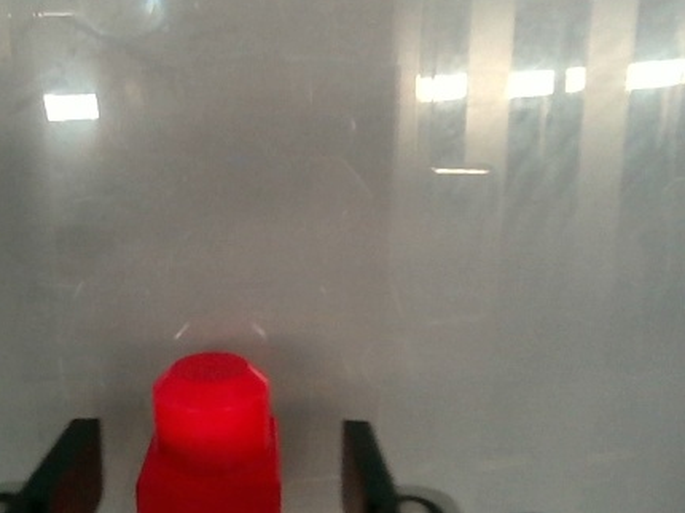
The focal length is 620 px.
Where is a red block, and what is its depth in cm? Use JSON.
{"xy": [209, 486], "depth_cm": 13.0}
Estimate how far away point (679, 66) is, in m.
0.146
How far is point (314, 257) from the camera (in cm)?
15.5
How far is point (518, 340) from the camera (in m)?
0.159
